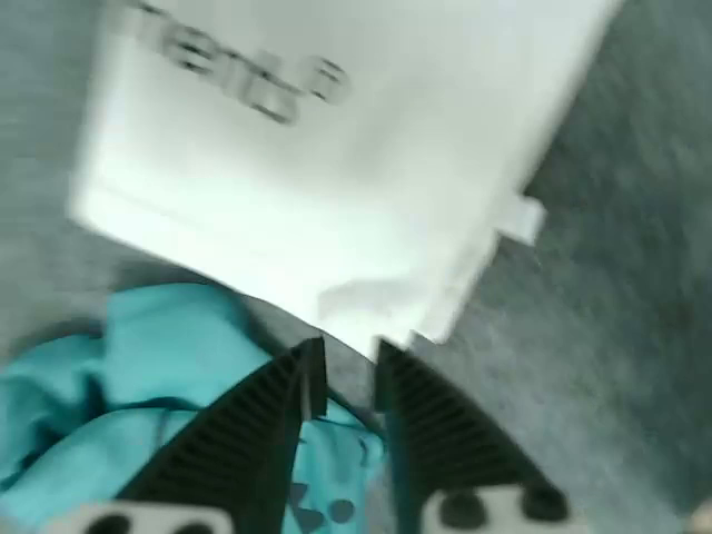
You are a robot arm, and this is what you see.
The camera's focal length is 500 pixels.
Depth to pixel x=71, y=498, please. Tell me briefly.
Estimated at 19.6 cm.
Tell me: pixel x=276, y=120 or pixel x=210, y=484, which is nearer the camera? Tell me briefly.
Should be pixel x=210, y=484.
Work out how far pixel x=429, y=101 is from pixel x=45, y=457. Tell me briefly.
Straight line: 19.7 cm.
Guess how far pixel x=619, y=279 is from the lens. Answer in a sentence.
I'd say 19.4 cm.
